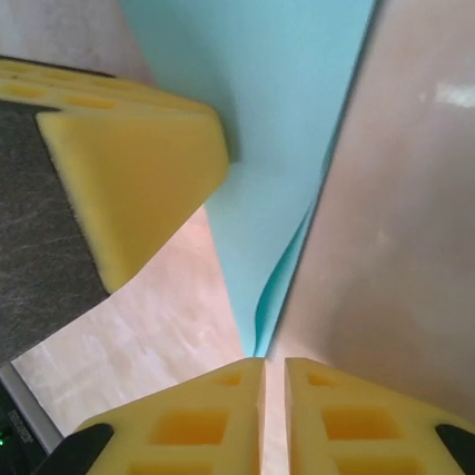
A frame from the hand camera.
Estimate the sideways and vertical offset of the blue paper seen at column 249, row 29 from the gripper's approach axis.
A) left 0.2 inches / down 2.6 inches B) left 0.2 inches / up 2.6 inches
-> B)
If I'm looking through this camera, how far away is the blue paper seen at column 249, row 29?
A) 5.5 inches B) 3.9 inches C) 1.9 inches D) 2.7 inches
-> B)
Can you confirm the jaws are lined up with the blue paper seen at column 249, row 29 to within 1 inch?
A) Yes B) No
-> B)
